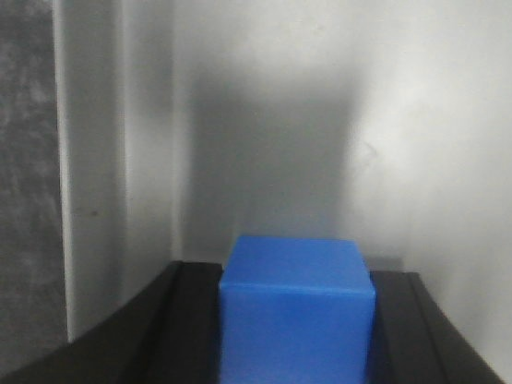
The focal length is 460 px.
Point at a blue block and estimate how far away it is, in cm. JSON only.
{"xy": [298, 295], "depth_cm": 10.2}
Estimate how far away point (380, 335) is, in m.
0.10
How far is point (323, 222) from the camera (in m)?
0.13
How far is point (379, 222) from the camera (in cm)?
13.4
